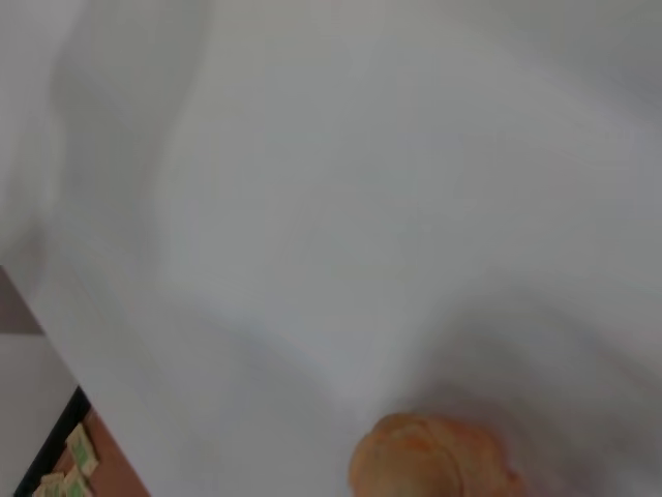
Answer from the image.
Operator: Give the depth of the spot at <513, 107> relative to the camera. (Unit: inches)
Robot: Relative to the camera, the spot at <513, 107> sits at a depth of 8.6in.
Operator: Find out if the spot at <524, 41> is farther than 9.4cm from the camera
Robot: Yes.
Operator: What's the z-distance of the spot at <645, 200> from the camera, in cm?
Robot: The spot at <645, 200> is at a depth of 19.2cm.
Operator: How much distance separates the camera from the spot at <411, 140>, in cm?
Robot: The spot at <411, 140> appears at a camera distance of 23.8cm.
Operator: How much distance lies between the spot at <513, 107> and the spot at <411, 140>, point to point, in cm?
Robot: The spot at <513, 107> and the spot at <411, 140> sit about 3.9cm from each other.
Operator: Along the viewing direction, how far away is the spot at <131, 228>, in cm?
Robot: Relative to the camera, the spot at <131, 228> sits at a depth of 31.3cm.
